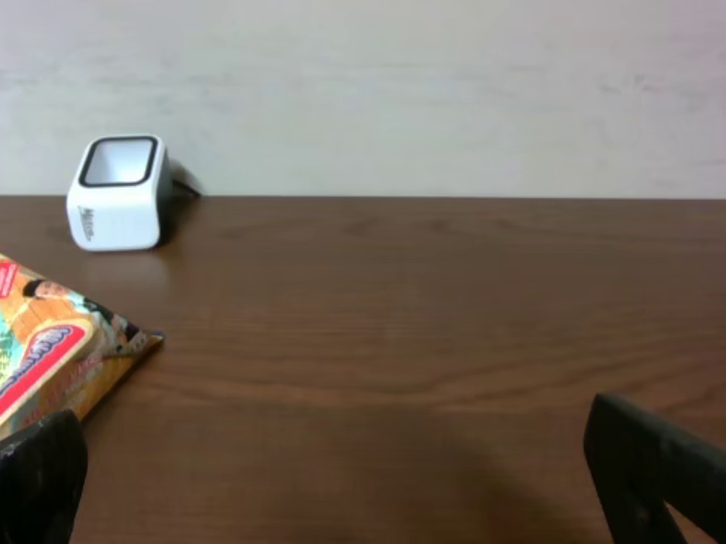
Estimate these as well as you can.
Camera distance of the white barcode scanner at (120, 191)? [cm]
It's about 44.9cm away.
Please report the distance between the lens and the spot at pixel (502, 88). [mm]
The depth is 541mm.
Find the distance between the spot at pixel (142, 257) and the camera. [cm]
The depth is 47.1cm.
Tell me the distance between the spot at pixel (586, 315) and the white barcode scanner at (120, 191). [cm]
The distance is about 42.6cm.
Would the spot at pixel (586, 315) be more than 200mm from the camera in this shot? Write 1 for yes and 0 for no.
1
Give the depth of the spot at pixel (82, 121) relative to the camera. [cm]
I'd estimate 54.8cm.
